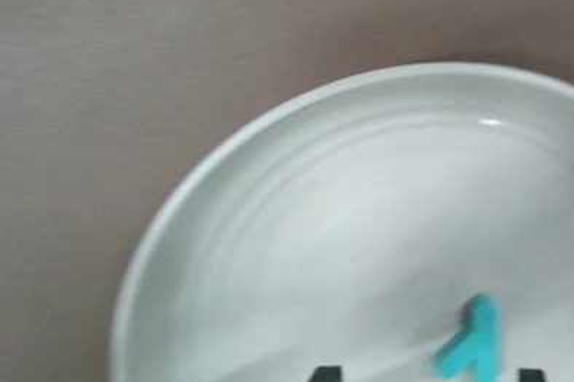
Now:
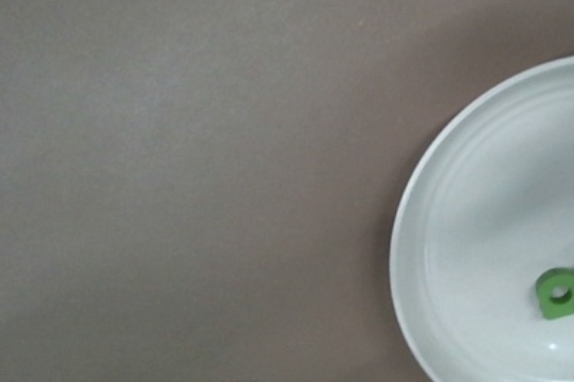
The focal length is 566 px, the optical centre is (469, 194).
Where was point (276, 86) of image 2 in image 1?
out of view
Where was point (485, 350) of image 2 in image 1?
out of view
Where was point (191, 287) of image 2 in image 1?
out of view
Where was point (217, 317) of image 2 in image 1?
out of view
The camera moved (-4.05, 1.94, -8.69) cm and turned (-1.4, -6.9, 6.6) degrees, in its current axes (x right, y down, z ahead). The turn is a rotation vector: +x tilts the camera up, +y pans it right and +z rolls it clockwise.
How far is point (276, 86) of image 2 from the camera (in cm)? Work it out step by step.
Same point in image 1: out of view, so can't triangulate
Depth by eye ~ 26.2 cm
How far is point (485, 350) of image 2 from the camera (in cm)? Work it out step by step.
Same point in image 1: out of view, so can't triangulate
Depth by eye ~ 29.8 cm
